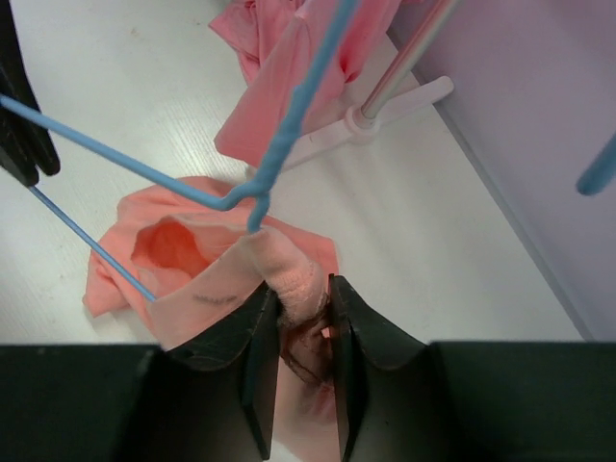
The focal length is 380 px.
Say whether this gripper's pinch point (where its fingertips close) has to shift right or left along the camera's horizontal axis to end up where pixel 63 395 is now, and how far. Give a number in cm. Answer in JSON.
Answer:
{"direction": "left", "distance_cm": 2.0}

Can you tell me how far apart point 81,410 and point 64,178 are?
19.93 inches

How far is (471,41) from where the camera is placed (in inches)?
22.27

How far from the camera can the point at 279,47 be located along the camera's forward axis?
0.289 m

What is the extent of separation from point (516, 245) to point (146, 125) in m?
0.588

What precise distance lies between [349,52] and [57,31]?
0.384 metres

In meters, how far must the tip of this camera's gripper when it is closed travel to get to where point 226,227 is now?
0.074

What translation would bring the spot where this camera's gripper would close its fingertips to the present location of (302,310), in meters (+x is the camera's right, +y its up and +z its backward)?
(-0.001, -0.007, 0.019)

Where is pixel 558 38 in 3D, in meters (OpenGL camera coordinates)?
(0.320, 0.240, -0.471)

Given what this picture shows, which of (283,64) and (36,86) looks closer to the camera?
(283,64)

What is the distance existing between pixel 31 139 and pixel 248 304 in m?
0.127

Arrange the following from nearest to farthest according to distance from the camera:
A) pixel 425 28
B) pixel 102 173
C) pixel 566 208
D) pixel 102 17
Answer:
pixel 425 28 < pixel 102 173 < pixel 102 17 < pixel 566 208

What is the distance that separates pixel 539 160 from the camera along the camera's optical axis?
1.851 ft

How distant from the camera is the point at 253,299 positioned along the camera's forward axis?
113 mm

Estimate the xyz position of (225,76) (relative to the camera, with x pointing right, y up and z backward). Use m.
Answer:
(-0.113, 0.219, -0.541)

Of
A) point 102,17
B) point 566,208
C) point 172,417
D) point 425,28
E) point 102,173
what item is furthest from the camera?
point 566,208

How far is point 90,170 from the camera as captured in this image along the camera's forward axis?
46.2 cm

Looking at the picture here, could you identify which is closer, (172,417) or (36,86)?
(172,417)

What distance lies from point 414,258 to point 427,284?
0.139 feet

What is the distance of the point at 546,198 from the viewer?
0.585 meters

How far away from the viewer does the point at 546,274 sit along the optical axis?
0.624 metres

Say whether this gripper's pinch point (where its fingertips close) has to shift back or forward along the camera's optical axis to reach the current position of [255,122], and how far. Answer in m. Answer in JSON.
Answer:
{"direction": "forward", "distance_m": 0.218}

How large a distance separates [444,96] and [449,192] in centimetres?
16.4

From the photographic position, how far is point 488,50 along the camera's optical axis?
21.66 inches

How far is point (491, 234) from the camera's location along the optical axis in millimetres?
606

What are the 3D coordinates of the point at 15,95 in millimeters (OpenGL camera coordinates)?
(-116, 54, -151)

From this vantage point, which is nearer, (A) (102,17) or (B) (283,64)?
(B) (283,64)
